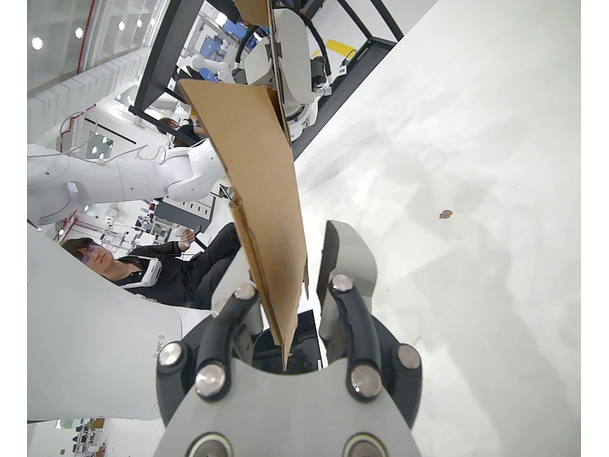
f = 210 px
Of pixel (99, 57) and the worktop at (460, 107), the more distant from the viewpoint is pixel (99, 57).
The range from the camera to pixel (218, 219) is 281.0 cm.
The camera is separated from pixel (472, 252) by 21.5 cm.
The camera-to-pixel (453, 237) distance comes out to 23.3 cm.
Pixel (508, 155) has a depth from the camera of 21.3 cm.
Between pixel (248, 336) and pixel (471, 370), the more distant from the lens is pixel (471, 370).
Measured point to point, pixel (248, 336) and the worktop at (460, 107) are 38.6 cm apart.
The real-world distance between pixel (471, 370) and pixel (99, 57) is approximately 607.0 cm.
